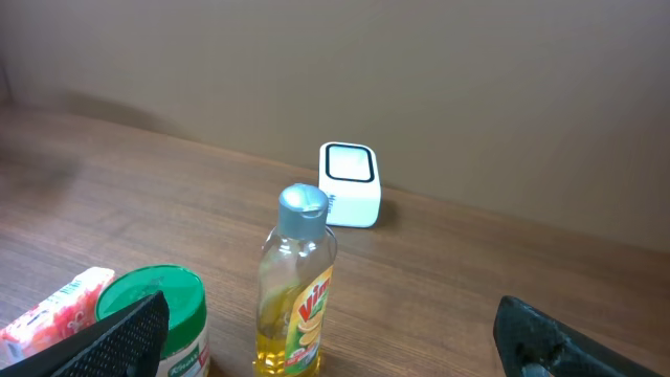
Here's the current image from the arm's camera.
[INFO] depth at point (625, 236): 0.55 metres
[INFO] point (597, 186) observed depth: 0.53 metres
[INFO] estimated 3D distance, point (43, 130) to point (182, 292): 0.68 metres
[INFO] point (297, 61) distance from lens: 0.59 metres
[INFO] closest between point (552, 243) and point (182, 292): Point (182, 292)
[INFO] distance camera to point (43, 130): 0.68 metres
